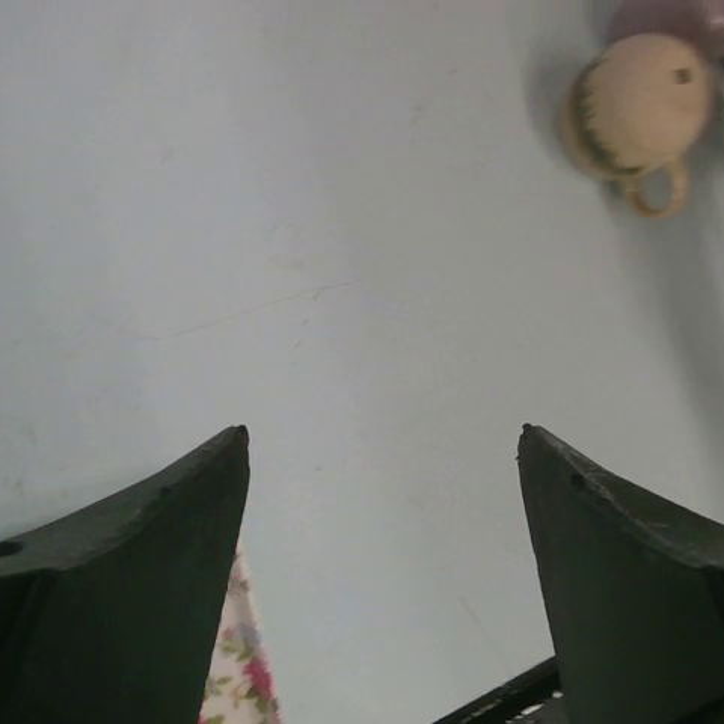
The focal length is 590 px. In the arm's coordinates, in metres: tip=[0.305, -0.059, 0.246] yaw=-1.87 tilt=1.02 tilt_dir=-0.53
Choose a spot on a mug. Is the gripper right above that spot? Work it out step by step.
Mug: at (641, 101)
Where the gripper would land: (255, 431)
Error right in the image ≈ 0.256 m
Error up in the image ≈ 0.229 m
Image right, in the arm's axes = (cos(yaw), sin(yaw)) = (cos(-1.87), sin(-1.87)) = (-0.295, -0.956)
Image up, in the arm's axes = (-sin(yaw), cos(yaw)) = (0.956, -0.295)
Move = error right * image right + error up * image up = 0.256 * (-0.295, -0.956) + 0.229 * (0.956, -0.295) = (0.143, -0.312) m
Target = tip + move = (0.305, -0.059) + (0.143, -0.312) = (0.448, -0.371) m
Length of the move = sqrt(0.143^2 + (-0.312)^2) = 0.343 m
Lined up (within 0.02 m)? 0.343 >= 0.02, so no
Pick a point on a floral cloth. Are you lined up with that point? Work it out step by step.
Floral cloth: at (239, 693)
Where the gripper would land: (255, 431)
Error right in the image ≈ -0.008 m
Error up in the image ≈ -0.158 m
Image right, in the arm's axes = (cos(yaw), sin(yaw)) = (cos(-1.87), sin(-1.87)) = (-0.295, -0.956)
Image up, in the arm's axes = (-sin(yaw), cos(yaw)) = (0.956, -0.295)
Move = error right * image right + error up * image up = -0.008 * (-0.295, -0.956) + (-0.158) * (0.956, -0.295) = (-0.149, 0.054) m
Target = tip + move = (0.305, -0.059) + (-0.149, 0.054) = (0.156, -0.005) m
Length of the move = sqrt((-0.149)^2 + 0.054^2) = 0.158 m
Lined up (within 0.02 m)? 0.158 >= 0.02, so no
